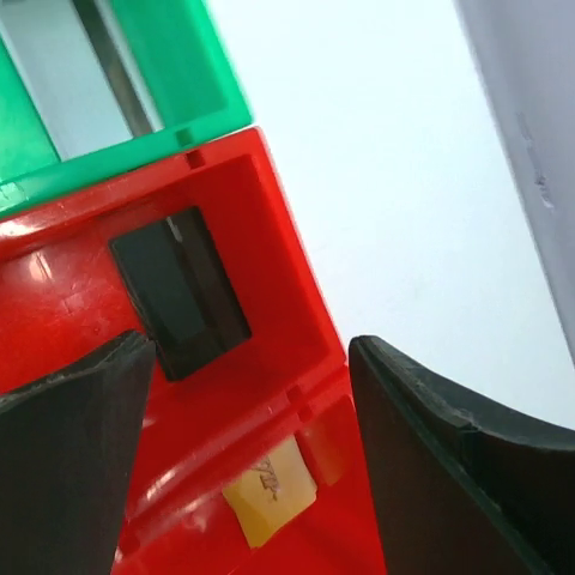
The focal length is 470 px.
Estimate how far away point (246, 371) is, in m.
0.252
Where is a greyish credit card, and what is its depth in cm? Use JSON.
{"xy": [76, 66], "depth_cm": 23.2}
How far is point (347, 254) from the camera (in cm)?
32.6
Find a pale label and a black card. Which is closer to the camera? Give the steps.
Pale label: at (267, 489), depth ≈ 28.9 cm
Black card: at (179, 291), depth ≈ 26.0 cm
Compare the depths: 26.0 < 28.9
Closer to the camera: black card
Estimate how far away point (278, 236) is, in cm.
21.1
